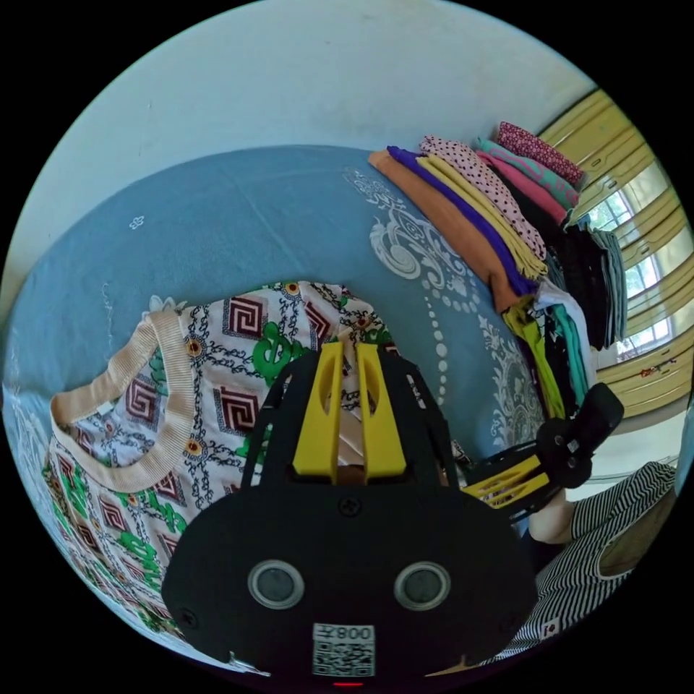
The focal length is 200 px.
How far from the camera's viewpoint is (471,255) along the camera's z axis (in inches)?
17.22

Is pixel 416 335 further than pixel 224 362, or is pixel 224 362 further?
pixel 416 335

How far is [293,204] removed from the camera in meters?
0.31

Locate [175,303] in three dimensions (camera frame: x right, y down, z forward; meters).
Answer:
(-0.227, -0.064, 0.202)

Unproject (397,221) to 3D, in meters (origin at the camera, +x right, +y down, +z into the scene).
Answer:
(0.114, -0.308, 0.415)

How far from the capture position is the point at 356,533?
1.59 inches

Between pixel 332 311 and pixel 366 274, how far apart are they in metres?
0.10

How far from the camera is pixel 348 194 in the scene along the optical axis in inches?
14.86

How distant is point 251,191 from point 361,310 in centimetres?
31.4

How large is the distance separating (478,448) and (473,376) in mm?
148

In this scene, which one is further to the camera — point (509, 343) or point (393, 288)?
point (509, 343)

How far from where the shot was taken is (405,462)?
6.3cm

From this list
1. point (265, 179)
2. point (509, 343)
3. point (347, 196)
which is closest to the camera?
point (265, 179)

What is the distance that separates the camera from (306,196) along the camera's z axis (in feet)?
1.08

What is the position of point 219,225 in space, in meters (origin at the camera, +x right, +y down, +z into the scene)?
(-0.208, -0.201, 0.247)

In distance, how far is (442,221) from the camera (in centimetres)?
43.6

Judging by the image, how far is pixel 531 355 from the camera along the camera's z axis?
47.9 cm

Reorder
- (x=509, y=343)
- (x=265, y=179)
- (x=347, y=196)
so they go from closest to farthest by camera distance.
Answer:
(x=265, y=179)
(x=347, y=196)
(x=509, y=343)

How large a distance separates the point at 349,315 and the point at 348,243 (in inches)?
5.83

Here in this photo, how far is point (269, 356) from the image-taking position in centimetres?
23.7

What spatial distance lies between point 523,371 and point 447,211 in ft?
1.62

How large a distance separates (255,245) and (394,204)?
0.38 meters

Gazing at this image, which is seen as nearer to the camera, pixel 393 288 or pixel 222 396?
pixel 222 396
